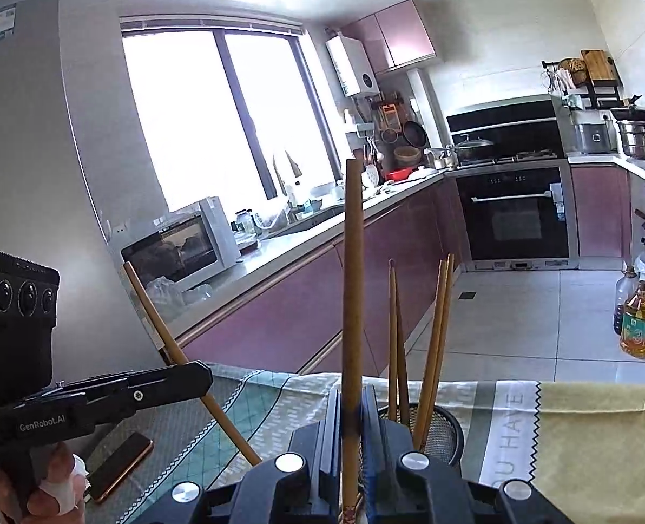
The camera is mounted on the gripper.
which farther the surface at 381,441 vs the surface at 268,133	The surface at 268,133.
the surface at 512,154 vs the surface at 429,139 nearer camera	The surface at 512,154.
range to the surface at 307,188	6 feet.
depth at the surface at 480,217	7 feet.
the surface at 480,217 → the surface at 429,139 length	3 feet.
